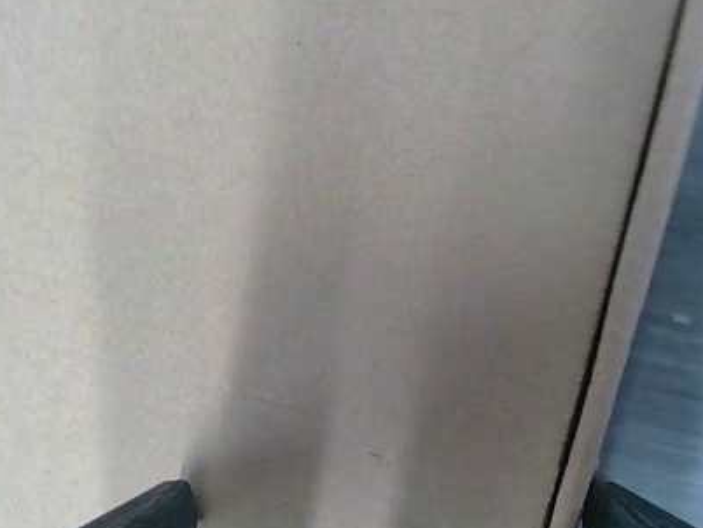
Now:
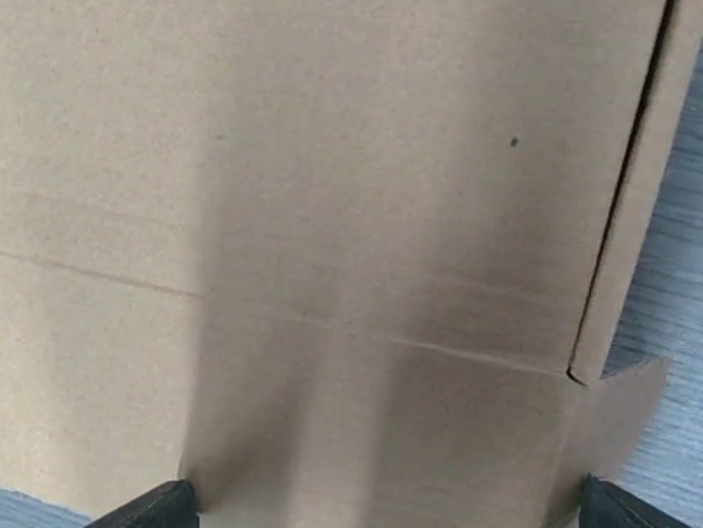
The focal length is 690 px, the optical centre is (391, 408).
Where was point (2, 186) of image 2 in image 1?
out of view
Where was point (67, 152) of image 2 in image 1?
out of view
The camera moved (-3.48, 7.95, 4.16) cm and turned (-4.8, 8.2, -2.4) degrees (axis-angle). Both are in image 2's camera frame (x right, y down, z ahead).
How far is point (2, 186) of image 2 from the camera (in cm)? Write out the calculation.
In image 1: out of view, so can't triangulate
Estimated depth ≈ 13.4 cm
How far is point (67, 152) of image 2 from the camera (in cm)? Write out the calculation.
In image 1: out of view, so can't triangulate
Estimated depth ≈ 12.9 cm
